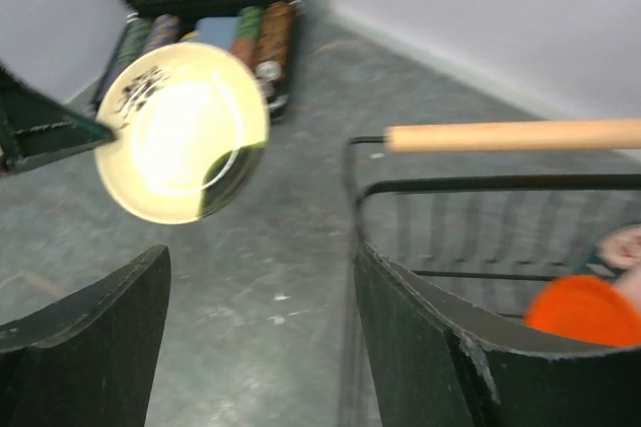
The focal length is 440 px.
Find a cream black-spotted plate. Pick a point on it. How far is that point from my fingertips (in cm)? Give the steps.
Where the fingertips would meet: pixel (262, 252), depth ≈ 15.0 cm
Cream black-spotted plate: pixel (184, 110), depth ≈ 38.0 cm
Forward = object depth − fingertip depth = 38.0 − 15.0 = 23.0 cm
Right of the fingertips ≈ -7.0 cm
Down from the fingertips ≈ -9.8 cm
Total distance = √(forward² + right² + down²) = √(23.0² + (-7.0)² + (-9.8)²) = 26.0 cm
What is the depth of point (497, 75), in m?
0.535
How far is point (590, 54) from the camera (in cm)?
43.9
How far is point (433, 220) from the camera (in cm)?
46.7
